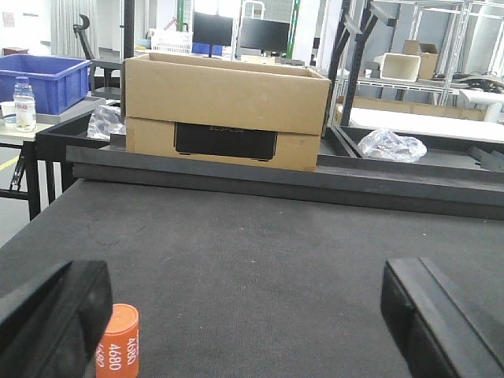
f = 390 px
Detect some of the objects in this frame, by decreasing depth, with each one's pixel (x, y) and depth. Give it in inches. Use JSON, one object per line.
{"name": "clear plastic bag", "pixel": [384, 144], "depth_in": 67.0}
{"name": "blue plastic crate", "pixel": [57, 83], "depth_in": 58.1}
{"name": "clear plastic bag", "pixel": [105, 120], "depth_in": 56.5}
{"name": "clear plastic bottle", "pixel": [24, 97], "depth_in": 51.7}
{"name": "cardboard box", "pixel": [290, 150], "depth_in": 37.4}
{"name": "cardboard box", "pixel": [159, 87], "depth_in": 34.3}
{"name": "orange cylinder", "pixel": [116, 354], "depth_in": 16.1}

